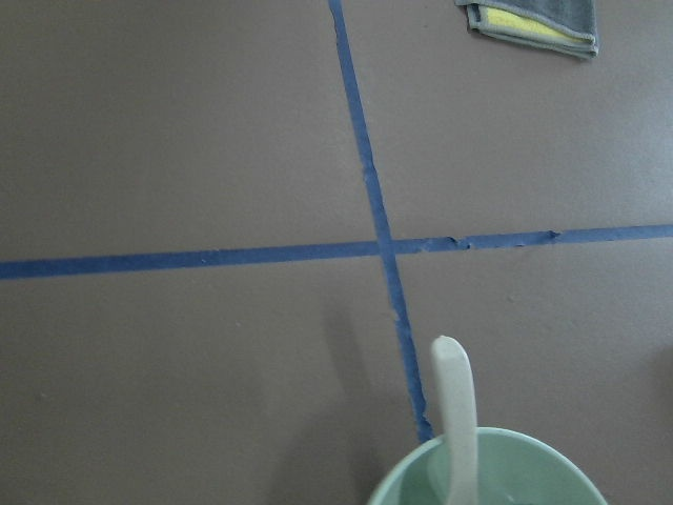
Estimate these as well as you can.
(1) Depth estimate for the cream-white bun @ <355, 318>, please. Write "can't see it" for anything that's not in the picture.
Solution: can't see it
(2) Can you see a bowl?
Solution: Yep
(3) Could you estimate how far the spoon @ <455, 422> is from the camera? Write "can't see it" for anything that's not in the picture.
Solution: 217 mm
